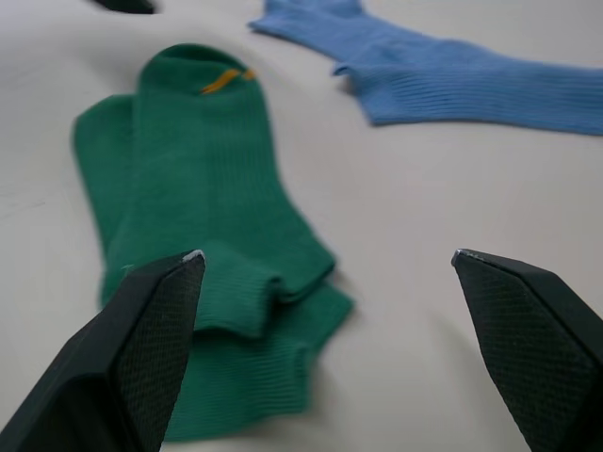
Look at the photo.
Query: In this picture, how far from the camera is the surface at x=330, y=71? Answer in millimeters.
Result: About 277 mm.
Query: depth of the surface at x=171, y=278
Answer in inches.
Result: Looks like 3.1 in.
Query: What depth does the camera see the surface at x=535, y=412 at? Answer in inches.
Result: Roughly 2.7 in.
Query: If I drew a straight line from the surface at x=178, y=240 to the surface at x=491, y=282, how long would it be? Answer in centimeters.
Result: Close to 12.6 cm.
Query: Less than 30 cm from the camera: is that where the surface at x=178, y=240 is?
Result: Yes.
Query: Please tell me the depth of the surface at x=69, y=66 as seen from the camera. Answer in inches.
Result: The depth is 10.8 in.
